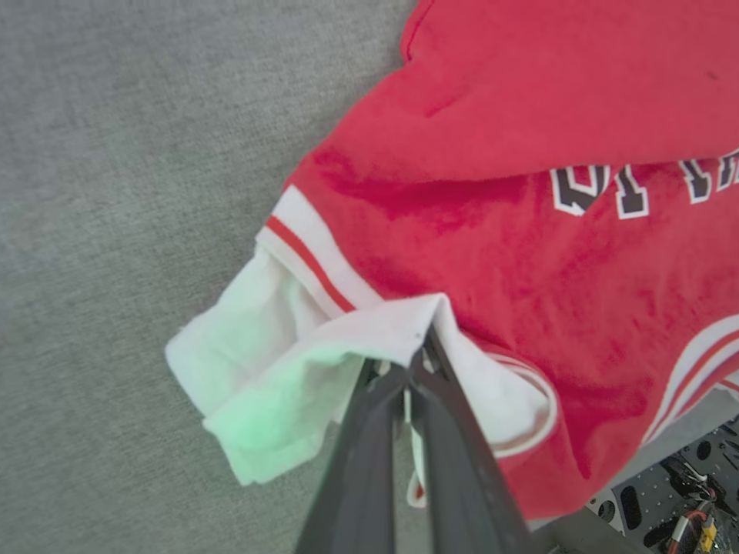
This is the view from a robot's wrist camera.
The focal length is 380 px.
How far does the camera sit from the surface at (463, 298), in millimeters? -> 135
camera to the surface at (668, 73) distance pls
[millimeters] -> 135
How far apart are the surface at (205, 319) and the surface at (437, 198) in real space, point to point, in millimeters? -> 87
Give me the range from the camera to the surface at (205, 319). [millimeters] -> 125
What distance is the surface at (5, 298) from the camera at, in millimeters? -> 123
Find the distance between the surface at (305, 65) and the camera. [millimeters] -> 131
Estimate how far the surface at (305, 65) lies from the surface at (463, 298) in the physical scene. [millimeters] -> 99
